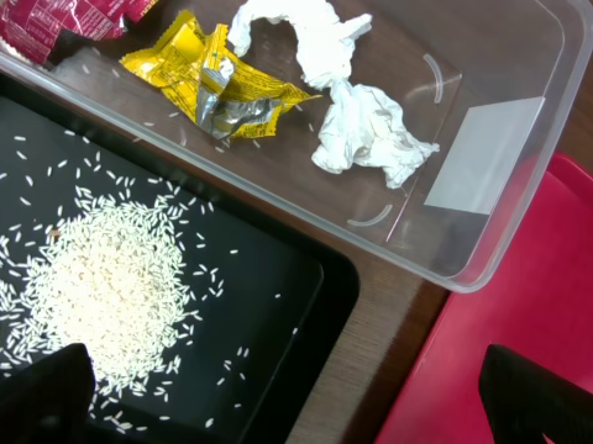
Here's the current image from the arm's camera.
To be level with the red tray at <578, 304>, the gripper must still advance 23.4 cm.
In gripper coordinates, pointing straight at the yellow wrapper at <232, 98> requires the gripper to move up.
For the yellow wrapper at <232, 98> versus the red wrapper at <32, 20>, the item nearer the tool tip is the yellow wrapper.
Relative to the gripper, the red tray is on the right.
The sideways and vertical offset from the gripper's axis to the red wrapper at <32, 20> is 13.9 cm left and 7.7 cm up.
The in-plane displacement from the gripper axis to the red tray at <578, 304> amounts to 27.3 cm right and 16.2 cm down.
